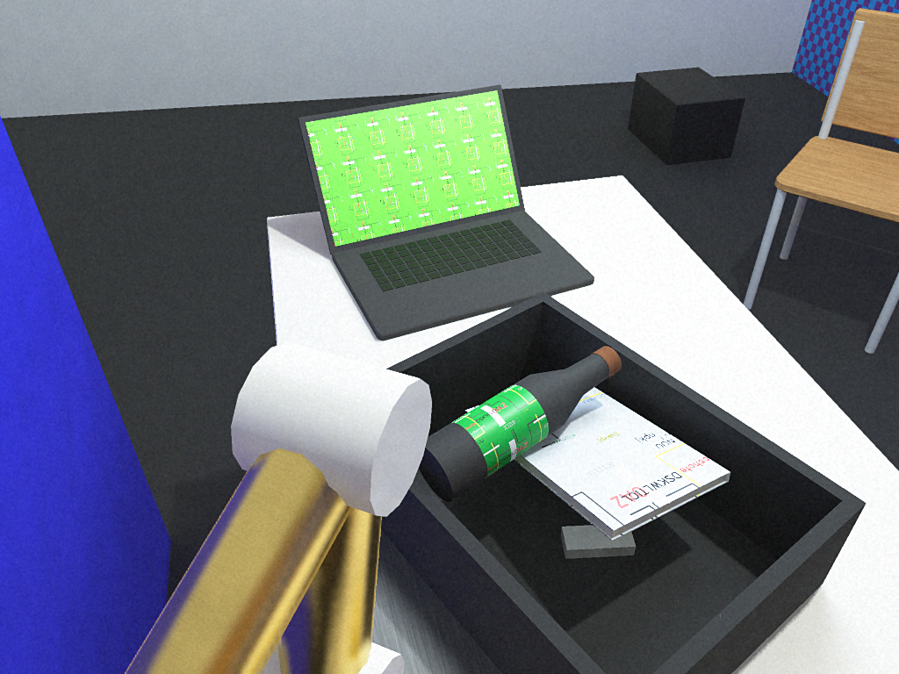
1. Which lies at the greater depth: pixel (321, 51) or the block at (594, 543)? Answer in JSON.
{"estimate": "pixel (321, 51)"}
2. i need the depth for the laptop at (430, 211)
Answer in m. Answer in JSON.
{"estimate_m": 1.200}
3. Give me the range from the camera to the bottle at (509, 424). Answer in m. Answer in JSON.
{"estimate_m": 0.672}
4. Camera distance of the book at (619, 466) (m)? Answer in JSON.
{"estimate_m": 0.687}
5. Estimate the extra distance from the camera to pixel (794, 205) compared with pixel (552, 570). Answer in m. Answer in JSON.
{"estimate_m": 2.258}
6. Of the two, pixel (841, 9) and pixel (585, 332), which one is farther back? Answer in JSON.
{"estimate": "pixel (841, 9)"}
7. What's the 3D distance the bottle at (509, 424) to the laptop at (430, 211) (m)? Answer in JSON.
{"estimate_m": 0.606}
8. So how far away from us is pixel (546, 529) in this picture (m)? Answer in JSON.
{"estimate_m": 0.749}
